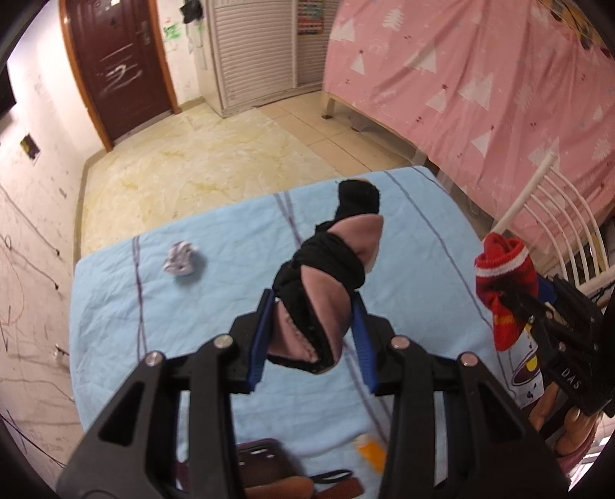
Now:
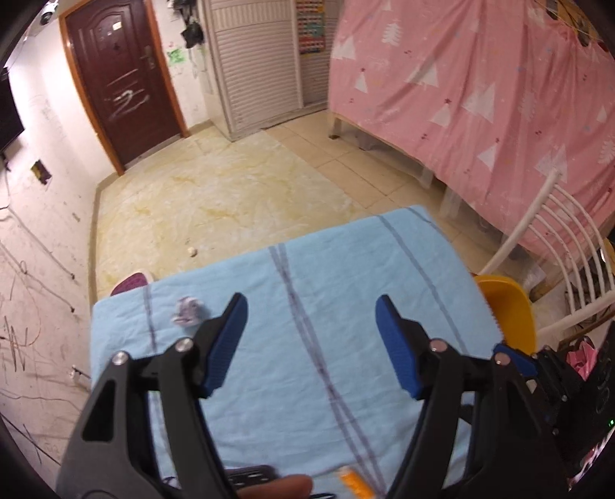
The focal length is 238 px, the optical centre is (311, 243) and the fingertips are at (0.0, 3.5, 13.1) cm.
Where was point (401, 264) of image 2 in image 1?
[410, 216]
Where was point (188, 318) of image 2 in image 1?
[181, 264]
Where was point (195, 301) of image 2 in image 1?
[189, 246]
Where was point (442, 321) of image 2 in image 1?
[454, 274]
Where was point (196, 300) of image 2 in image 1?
[191, 244]
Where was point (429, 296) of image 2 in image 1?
[440, 249]
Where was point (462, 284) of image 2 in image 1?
[470, 241]
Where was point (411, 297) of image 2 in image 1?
[422, 248]
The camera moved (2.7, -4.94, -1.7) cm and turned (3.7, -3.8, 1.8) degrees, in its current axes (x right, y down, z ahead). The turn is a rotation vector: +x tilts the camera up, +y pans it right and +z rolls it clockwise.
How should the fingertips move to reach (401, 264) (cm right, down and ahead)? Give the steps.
Same point in image 1: (410, 216)
Lens distortion: too large to triangulate
Depth by eye ~ 30.0 cm
Right of the camera ~ 12.1 cm
Down from the camera ~ 2.8 cm
Offset = (right, down, depth) - fingertips = (12.1, 2.8, 30.0) - (0.0, 3.5, 13.1) = (12.1, -0.7, 16.9) cm
Would closing now pinch that exact spot? no
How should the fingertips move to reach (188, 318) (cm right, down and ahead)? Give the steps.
Same point in image 1: (181, 264)
Lens distortion: too large to triangulate
Depth by eye ~ 24.6 cm
Right of the camera ~ -14.7 cm
Down from the camera ~ 9.0 cm
Offset = (right, down, depth) - fingertips = (-14.7, 9.0, 24.6) - (0.0, 3.5, 13.1) = (-14.7, 5.5, 11.5) cm
Would closing now pinch that exact spot? no
